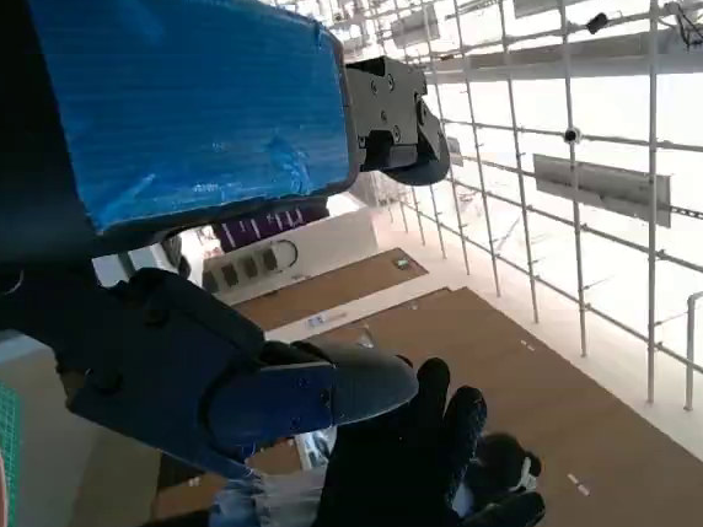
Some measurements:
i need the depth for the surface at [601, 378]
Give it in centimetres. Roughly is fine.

about 293 cm

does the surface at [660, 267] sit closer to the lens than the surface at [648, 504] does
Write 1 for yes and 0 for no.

0

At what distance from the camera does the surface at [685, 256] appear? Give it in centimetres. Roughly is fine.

about 266 cm

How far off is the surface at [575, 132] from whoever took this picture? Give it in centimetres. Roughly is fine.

about 301 cm

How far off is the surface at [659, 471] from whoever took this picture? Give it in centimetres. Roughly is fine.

about 216 cm

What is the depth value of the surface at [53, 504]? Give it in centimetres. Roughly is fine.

about 173 cm

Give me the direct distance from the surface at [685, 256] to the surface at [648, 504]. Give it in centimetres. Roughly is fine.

about 139 cm

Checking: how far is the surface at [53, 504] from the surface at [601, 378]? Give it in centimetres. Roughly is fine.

about 290 cm

